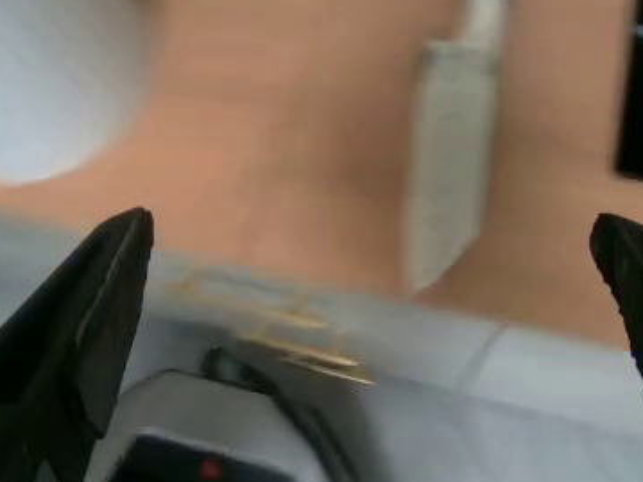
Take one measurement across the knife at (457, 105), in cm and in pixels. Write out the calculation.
Physical size: about 4.8 cm
Edges: (415, 101), (495, 110)
Size in the image = sqrt((495 - 415)^2 + (110 - 101)^2) = 81 px
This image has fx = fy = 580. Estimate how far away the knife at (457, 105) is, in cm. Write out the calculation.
Depth = focal length * physical size / size in the image = 580 * 4.8 / 81 = 34.4 cm
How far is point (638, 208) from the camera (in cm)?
31.7
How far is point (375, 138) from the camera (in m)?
0.355
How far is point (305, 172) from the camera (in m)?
0.356
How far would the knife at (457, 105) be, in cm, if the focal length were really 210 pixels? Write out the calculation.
Depth = focal length * physical size / size in the image = 210 * 4.8 / 81 = 12.4 cm
